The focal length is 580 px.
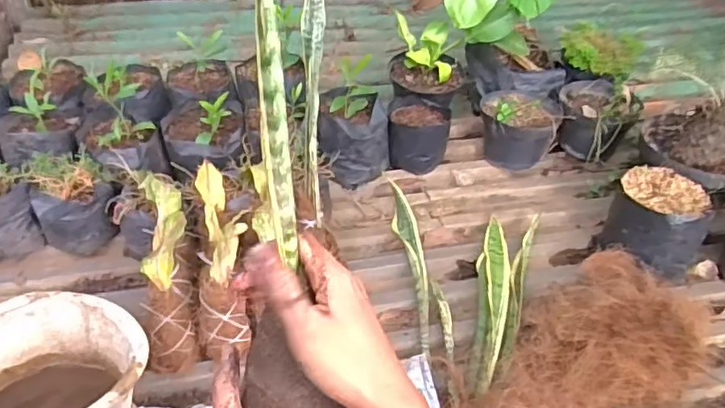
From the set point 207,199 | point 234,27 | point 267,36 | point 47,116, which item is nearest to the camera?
point 267,36

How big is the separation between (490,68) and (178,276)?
0.789m

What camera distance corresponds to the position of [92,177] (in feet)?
3.293

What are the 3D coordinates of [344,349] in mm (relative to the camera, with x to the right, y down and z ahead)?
(-11, 90, 361)

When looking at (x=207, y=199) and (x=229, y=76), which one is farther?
(x=229, y=76)

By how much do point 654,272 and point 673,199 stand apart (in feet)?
0.449

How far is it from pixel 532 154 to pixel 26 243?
0.942 metres

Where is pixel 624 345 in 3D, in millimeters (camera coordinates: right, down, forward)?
(374, 202, 830)

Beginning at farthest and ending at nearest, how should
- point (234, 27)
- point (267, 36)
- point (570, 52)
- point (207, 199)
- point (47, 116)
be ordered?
1. point (234, 27)
2. point (570, 52)
3. point (47, 116)
4. point (207, 199)
5. point (267, 36)

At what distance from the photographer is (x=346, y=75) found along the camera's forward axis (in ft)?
5.020

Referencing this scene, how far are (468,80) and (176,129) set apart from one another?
0.663 meters

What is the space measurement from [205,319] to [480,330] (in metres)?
0.424

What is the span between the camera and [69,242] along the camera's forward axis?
39.05 inches

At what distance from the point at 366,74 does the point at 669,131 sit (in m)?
0.770

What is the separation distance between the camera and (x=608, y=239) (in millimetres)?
1048

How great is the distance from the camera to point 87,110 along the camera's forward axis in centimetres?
112.9

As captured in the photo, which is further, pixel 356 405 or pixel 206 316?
pixel 206 316

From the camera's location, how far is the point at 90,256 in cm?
100.5

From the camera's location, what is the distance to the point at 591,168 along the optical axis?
3.981 ft

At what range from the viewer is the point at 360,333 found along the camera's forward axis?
14.42 inches

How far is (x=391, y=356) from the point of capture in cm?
38.3

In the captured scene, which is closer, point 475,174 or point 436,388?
point 436,388

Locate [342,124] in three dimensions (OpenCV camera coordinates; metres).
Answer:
(-0.038, -0.152, 1.117)
